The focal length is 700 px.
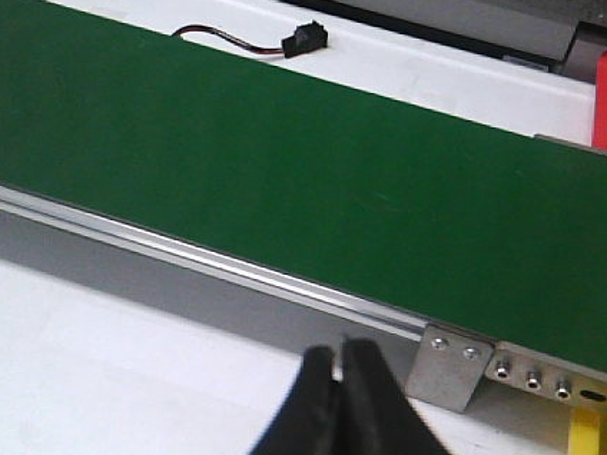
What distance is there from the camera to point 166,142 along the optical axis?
39.7 centimetres

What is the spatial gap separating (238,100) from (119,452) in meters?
0.204

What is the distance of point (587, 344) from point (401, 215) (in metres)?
0.111

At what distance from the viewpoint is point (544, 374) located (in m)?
0.326

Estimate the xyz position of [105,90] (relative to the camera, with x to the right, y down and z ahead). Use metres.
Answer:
(-0.116, -0.081, 0.420)

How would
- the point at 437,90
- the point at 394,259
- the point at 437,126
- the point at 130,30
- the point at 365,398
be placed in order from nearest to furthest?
1. the point at 365,398
2. the point at 394,259
3. the point at 437,126
4. the point at 130,30
5. the point at 437,90

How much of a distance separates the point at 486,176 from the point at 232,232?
0.148 meters

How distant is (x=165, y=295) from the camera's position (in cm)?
41.6

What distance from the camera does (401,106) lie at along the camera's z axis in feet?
1.406

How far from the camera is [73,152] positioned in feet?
1.270

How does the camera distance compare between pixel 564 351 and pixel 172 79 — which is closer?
pixel 564 351

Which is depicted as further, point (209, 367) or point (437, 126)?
point (437, 126)

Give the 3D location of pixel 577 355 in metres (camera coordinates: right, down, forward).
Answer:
(0.127, 0.059, 0.325)

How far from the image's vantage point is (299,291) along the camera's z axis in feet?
1.134

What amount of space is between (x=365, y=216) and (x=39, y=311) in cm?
19.0

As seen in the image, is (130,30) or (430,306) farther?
(130,30)

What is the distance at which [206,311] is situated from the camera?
1.350 feet

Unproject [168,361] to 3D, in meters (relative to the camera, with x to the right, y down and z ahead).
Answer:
(-0.073, 0.072, 0.389)

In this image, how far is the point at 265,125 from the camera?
41.1 centimetres

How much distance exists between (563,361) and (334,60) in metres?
0.325

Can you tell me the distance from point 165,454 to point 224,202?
12.8 cm

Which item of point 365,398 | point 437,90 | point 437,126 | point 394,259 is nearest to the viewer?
point 365,398

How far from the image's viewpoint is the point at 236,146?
0.398 meters
